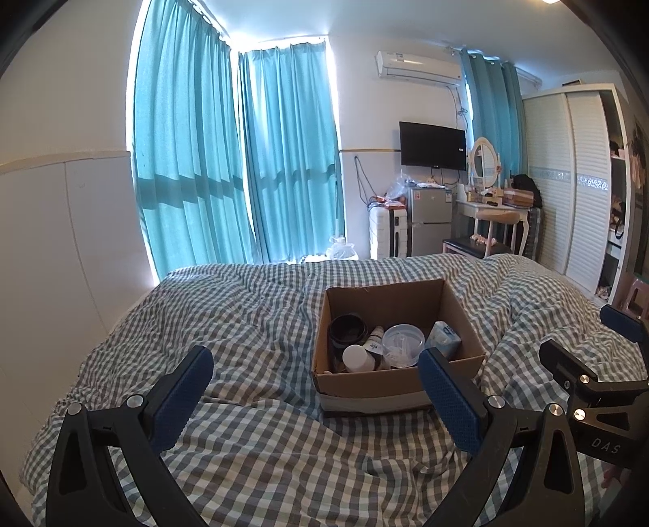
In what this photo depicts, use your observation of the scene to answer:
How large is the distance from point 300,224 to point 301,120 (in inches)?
42.77

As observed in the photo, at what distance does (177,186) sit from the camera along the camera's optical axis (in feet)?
3.684

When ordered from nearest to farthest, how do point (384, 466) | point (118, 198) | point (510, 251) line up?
point (384, 466) < point (118, 198) < point (510, 251)

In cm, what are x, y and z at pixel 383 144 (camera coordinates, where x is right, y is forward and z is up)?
(64.8, 207.5, 126.8)

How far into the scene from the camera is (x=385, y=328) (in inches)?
18.10

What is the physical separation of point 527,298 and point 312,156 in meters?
2.270

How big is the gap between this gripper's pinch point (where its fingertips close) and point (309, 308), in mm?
420

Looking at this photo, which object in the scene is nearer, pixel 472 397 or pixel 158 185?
pixel 472 397

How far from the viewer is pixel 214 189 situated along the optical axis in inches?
62.20

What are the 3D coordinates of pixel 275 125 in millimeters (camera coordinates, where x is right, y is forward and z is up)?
(-393, 2110, 1498)

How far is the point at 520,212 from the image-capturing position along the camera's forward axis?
176.1cm

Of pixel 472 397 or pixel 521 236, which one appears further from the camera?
pixel 521 236

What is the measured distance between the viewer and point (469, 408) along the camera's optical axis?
62 mm

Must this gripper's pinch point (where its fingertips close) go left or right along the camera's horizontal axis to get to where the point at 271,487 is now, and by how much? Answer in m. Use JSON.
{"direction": "left", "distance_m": 0.040}

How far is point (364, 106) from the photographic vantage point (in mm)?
1935

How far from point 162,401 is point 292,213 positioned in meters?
2.504

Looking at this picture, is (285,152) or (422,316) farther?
(285,152)

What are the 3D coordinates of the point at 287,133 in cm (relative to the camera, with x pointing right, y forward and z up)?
(-26.7, 214.2, 140.8)

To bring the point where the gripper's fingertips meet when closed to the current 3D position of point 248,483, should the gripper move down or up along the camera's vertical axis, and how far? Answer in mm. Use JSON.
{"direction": "down", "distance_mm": 152}

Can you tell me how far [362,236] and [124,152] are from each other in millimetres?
2171

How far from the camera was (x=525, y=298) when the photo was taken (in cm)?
42.0

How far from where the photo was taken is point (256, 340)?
0.427 m

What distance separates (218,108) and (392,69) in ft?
5.346

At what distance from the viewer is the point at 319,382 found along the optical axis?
0.277m

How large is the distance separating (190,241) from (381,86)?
2.202 m

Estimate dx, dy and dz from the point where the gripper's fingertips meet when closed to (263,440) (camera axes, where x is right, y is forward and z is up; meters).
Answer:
(-0.053, 0.085, -0.135)

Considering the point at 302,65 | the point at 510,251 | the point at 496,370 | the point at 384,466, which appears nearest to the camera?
the point at 384,466
